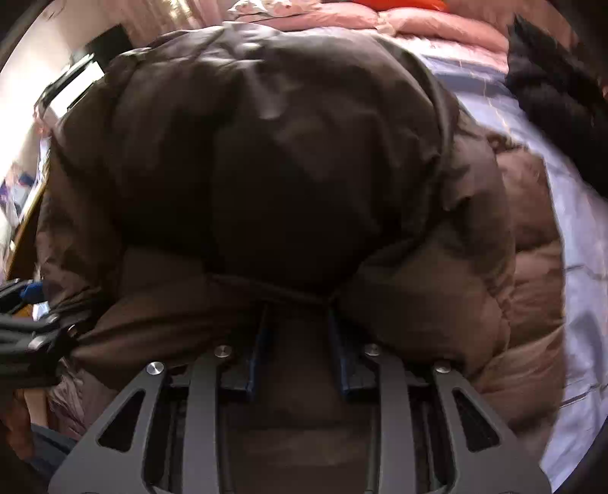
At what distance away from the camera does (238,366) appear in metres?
0.067

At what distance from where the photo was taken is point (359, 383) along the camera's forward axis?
6.1 centimetres

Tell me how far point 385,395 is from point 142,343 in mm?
100

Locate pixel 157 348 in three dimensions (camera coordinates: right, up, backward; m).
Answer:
(-0.065, -0.046, -0.084)

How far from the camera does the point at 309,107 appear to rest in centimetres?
7.7

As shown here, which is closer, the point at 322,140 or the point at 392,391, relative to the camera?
the point at 392,391

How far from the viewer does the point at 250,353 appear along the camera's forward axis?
0.240 feet

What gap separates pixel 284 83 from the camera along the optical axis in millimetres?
77

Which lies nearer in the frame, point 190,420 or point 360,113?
point 190,420

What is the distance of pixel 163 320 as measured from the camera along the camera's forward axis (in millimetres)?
89

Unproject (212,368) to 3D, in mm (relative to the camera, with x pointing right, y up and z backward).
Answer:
(-27, -38, -62)

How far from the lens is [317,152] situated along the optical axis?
0.260 ft

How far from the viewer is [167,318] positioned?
0.088m

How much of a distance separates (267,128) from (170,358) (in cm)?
10.6

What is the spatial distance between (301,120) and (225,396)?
0.321ft

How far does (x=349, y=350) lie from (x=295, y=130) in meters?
0.082

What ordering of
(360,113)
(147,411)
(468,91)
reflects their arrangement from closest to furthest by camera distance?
(147,411)
(360,113)
(468,91)
